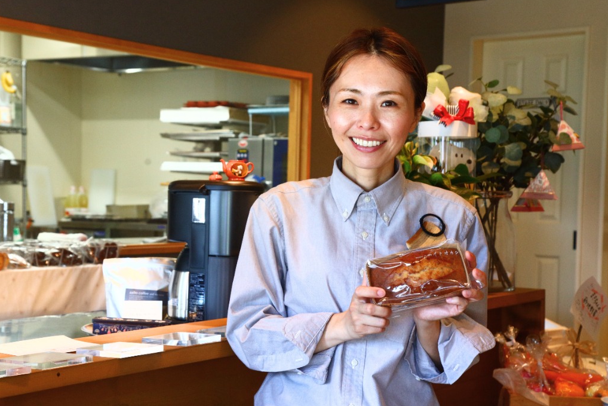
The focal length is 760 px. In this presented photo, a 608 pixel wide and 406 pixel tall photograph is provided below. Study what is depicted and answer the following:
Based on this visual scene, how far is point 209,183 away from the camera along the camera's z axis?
1780mm

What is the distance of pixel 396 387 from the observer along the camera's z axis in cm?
133

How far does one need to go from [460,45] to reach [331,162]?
4.49 ft

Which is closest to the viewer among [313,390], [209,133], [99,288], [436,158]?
[313,390]

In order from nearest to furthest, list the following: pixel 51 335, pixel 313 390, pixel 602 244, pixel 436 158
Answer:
pixel 313 390 < pixel 51 335 < pixel 436 158 < pixel 602 244

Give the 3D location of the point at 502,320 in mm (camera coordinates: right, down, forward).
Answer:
(674, 398, 2584)

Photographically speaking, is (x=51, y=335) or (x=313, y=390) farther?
(x=51, y=335)

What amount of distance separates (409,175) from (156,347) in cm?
101

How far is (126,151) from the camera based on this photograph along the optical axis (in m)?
7.07

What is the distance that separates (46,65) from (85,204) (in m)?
1.33

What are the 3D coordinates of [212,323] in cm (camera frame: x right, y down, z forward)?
(-20, 27, 170)

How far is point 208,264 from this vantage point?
1774 millimetres

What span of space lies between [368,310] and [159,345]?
465mm

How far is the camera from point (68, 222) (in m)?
6.42

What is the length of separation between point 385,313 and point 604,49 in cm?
395

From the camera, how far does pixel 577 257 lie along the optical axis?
467cm

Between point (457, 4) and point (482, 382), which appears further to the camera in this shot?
point (457, 4)

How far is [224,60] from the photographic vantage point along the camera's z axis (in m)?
4.07

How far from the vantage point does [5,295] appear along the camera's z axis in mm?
3116

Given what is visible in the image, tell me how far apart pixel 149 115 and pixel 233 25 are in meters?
3.08

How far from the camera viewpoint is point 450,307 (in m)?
1.26

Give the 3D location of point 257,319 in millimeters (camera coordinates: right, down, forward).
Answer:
(-82, 205, 1335)
